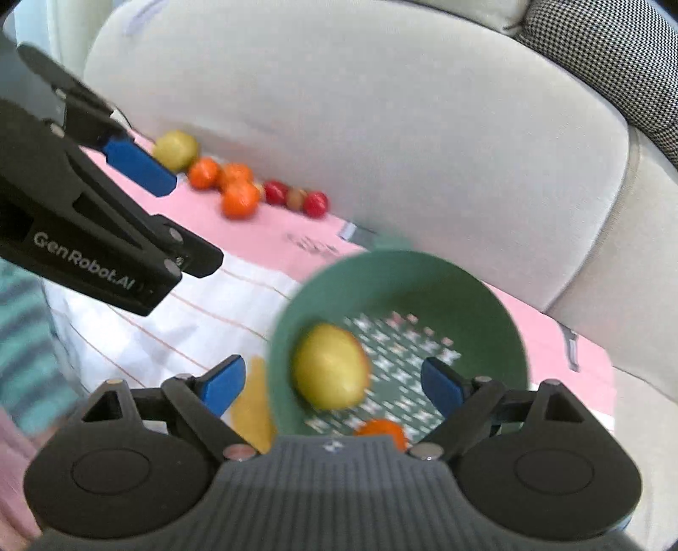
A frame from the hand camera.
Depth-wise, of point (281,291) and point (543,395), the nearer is point (543,395).
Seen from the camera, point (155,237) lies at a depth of 9.7 centimeters.
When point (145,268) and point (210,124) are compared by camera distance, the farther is point (210,124).
